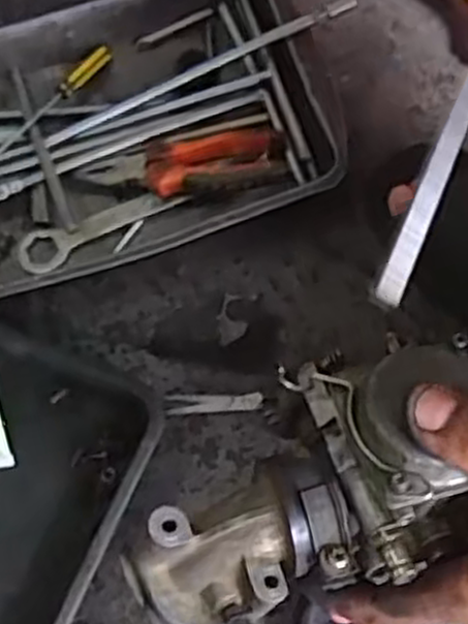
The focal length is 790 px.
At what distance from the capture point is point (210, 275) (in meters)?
0.668

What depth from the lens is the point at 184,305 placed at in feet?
2.164

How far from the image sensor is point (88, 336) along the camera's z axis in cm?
65.4

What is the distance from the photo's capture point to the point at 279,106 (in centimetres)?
68.8

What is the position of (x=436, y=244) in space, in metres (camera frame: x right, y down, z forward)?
(0.170, -0.056, 0.660)

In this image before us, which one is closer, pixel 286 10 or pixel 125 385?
pixel 125 385

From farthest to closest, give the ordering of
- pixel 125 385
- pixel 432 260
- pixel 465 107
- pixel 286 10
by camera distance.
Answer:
pixel 286 10
pixel 432 260
pixel 125 385
pixel 465 107

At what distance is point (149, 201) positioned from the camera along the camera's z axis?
0.682 metres

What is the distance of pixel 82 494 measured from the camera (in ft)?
1.985

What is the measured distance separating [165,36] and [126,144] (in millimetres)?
125

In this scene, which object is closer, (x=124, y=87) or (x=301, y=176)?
(x=301, y=176)

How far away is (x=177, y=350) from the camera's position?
65.1cm

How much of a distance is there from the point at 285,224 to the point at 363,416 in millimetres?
409

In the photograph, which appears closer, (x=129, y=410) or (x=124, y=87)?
(x=129, y=410)

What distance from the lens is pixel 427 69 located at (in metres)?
0.725

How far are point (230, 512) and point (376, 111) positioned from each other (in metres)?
0.496

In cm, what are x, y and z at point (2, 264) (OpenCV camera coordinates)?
(-19.2, -3.8, 68.3)

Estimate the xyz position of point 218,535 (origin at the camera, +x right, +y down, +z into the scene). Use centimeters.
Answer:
(-0.6, 8.7, 30.4)

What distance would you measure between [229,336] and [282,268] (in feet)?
0.238

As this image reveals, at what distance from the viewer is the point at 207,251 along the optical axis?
0.675 metres

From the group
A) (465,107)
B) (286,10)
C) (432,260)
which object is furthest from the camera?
(286,10)

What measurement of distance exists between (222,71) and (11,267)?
0.242 m
